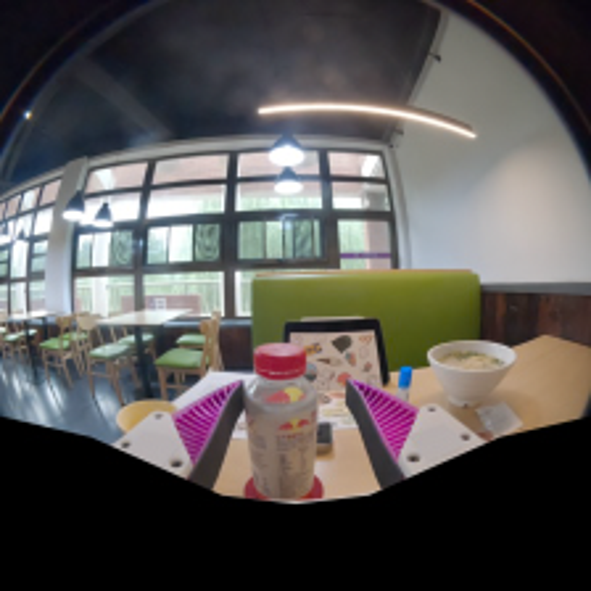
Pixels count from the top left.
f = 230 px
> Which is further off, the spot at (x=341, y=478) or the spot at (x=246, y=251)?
That's the spot at (x=246, y=251).
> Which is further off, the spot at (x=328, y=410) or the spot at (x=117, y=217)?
That's the spot at (x=117, y=217).
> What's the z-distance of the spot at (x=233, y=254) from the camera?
Estimated at 9.5 feet.
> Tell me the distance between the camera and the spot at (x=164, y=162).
That's 8.6 feet.
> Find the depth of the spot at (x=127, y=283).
Approximately 8.6 feet.
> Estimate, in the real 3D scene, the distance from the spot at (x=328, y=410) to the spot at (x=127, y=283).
Estimated: 11.0 feet.
